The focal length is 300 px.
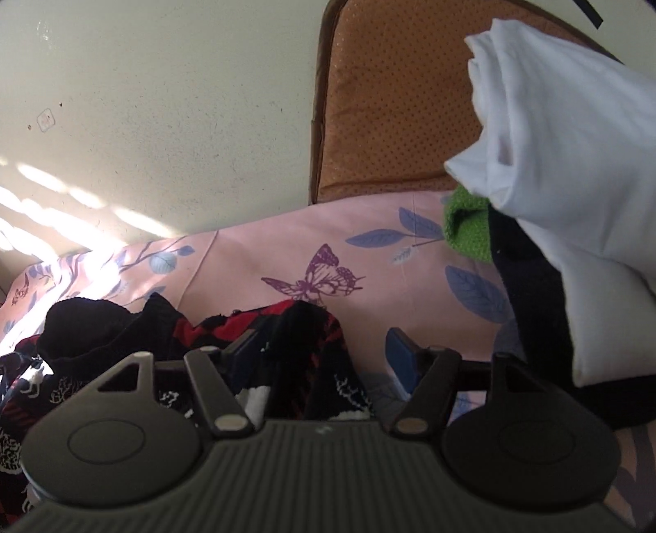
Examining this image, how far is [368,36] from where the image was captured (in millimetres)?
184

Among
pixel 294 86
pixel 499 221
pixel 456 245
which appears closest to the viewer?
pixel 499 221

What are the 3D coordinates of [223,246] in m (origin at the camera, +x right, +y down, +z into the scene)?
(-0.098, -0.016, 0.298)

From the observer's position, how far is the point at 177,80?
21.9cm

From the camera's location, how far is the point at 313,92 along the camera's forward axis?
232 mm

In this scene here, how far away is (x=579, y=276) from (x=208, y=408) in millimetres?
127

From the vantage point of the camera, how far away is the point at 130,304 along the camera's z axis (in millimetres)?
273

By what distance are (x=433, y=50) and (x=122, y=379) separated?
269 millimetres

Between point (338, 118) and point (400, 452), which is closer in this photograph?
point (400, 452)

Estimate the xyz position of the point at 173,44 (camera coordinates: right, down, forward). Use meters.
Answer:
(-0.129, -0.191, 0.193)

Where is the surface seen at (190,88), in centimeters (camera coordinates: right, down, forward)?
(-11.8, -15.7, 22.6)

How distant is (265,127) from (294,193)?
7.6cm

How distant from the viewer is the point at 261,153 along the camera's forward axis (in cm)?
27.6

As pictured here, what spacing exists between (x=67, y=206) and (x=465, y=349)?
48.5 cm

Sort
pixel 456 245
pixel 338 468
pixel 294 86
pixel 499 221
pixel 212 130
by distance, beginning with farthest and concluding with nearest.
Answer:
pixel 212 130 → pixel 294 86 → pixel 456 245 → pixel 499 221 → pixel 338 468

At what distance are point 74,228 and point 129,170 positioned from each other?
171mm

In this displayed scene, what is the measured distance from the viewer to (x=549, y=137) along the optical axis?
0.292 ft

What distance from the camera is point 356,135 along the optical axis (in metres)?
0.25

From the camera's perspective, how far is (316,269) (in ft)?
0.76

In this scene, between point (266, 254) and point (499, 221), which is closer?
point (499, 221)

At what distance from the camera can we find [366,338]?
0.18 metres

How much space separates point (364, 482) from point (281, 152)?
0.908 feet

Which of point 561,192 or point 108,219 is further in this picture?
point 108,219
